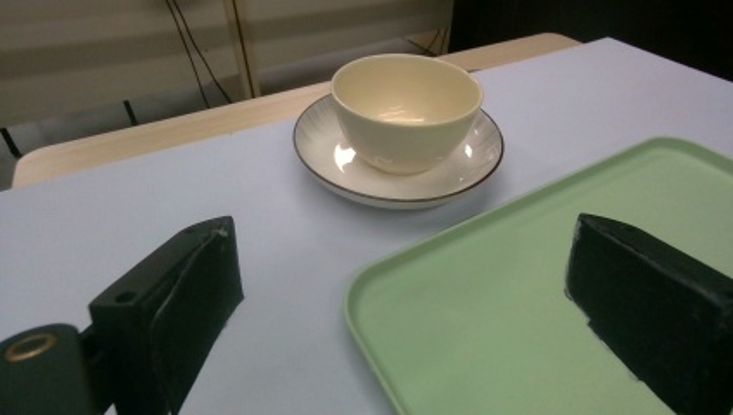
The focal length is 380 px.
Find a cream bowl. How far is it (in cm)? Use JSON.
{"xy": [408, 97], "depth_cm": 35.4}
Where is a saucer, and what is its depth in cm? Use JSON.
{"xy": [457, 175], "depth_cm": 32.3}
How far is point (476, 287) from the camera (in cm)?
24.6
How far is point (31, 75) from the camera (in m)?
1.141
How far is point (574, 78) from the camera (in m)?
0.479
